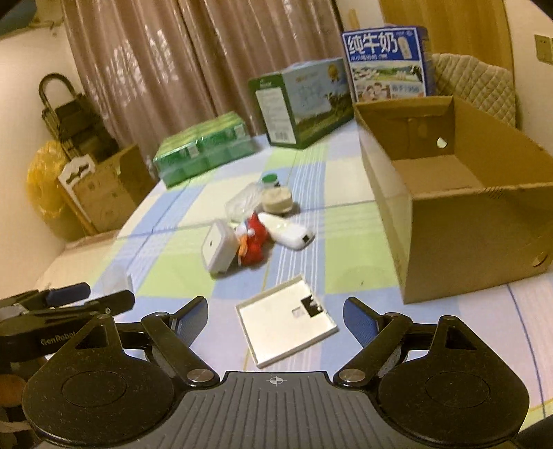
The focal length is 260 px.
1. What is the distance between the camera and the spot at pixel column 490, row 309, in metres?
0.195 m.
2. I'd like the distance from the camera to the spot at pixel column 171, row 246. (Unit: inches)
17.9 in.
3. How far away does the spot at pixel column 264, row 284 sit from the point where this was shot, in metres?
0.324 m.
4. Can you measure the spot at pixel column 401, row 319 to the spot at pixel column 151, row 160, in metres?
2.069 m.
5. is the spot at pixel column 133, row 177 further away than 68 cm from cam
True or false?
True.
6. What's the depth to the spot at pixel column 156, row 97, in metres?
1.458 m.
